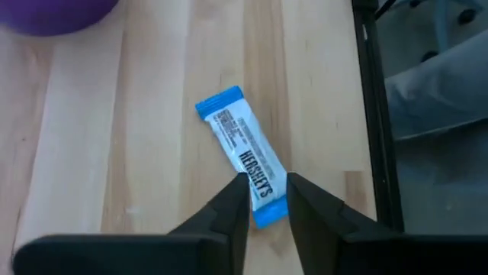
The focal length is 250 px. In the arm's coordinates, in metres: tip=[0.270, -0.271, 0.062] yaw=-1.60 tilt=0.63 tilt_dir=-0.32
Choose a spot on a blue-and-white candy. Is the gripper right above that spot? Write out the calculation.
Blue-and-white candy: at (244, 155)
Going straight down, the gripper lands at: (243, 189)
Error right in the image ~ -0.003 m
Error up in the image ~ 0.021 m
Image right, in the arm's axes = (cos(yaw), sin(yaw)) = (cos(-1.60), sin(-1.60)) = (-0.029, -1.000)
Image up, in the arm's axes = (-sin(yaw), cos(yaw)) = (1.000, -0.029)
Move = error right * image right + error up * image up = -0.003 * (-0.029, -1.000) + 0.021 * (1.000, -0.029) = (0.021, 0.002) m
Goal = tip + move = (0.270, -0.271) + (0.021, 0.002) = (0.291, -0.269) m
Distance to move = sqrt(0.021**2 + 0.002**2) = 0.021 m
Lined up (within 0.02 m)? 0.021 >= 0.02, so no
